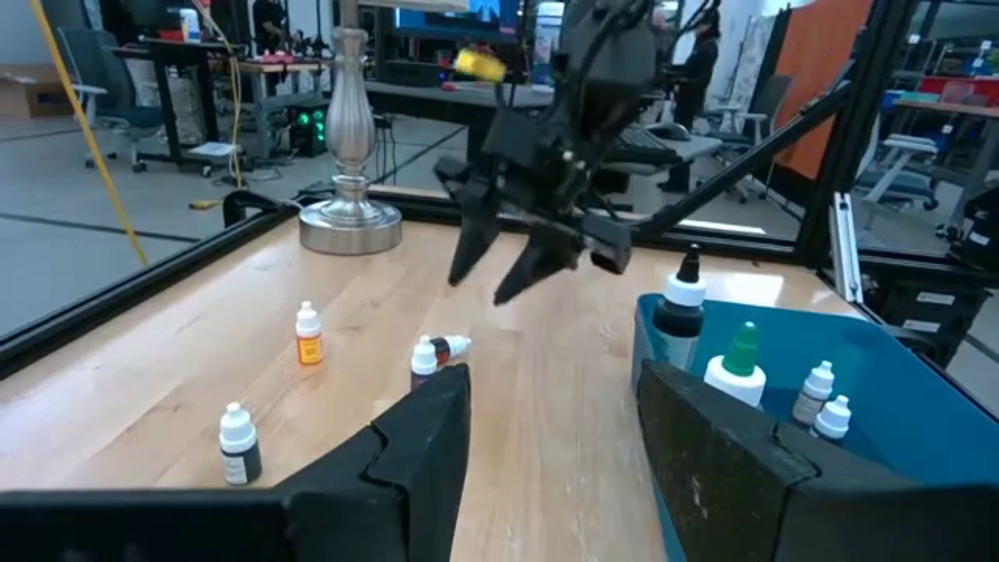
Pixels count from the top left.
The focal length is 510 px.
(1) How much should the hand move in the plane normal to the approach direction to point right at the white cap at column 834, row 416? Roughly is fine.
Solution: Right 20cm / down 13cm
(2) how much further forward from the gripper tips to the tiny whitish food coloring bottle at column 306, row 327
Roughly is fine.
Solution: About 25cm
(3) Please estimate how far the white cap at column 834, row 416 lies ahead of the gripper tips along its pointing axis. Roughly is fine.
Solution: About 17cm
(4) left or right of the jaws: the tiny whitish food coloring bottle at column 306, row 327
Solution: Left
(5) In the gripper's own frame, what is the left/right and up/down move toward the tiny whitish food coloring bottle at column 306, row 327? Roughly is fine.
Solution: Left 16cm / down 10cm
